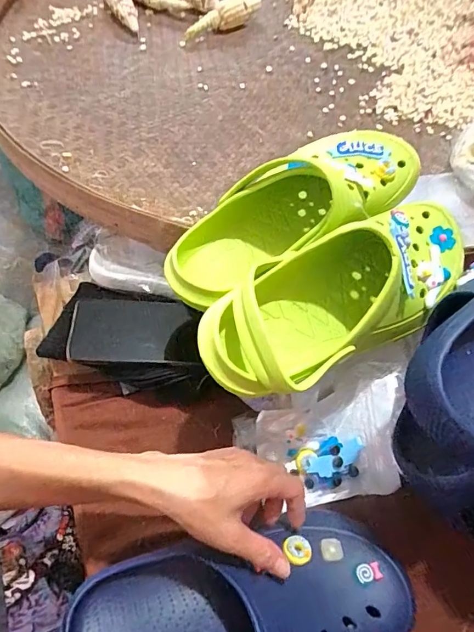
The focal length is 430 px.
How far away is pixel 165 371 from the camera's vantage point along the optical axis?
1.541 ft

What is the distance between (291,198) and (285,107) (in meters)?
0.384

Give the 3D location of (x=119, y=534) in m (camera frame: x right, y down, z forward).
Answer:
(-0.113, 0.211, 0.420)

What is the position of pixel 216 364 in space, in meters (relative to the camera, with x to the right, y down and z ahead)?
(-0.016, 0.037, 0.336)

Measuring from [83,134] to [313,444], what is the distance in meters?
0.600

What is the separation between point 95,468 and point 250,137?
1.923 feet

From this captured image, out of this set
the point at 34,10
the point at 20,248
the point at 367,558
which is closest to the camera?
the point at 367,558

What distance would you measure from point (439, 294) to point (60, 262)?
489 mm

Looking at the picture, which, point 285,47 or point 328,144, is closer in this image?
point 328,144

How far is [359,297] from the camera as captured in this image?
0.430 metres

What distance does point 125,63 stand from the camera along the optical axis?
83.8 cm

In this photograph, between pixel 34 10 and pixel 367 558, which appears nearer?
pixel 367 558

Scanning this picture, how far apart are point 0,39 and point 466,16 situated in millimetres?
959

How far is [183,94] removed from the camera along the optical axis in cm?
76.4

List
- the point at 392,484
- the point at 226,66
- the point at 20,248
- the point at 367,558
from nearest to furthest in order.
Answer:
the point at 367,558 < the point at 392,484 < the point at 226,66 < the point at 20,248

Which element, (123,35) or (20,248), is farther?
(20,248)

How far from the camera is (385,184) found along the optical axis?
1.446 feet

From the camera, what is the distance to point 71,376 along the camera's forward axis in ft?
1.646

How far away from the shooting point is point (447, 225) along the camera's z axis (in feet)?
1.427

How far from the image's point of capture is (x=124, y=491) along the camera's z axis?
12.22 inches

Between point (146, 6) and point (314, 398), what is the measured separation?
0.958 meters

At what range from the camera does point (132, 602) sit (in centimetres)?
37.1

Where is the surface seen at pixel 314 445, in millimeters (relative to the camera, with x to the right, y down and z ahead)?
(80, 134, 450)
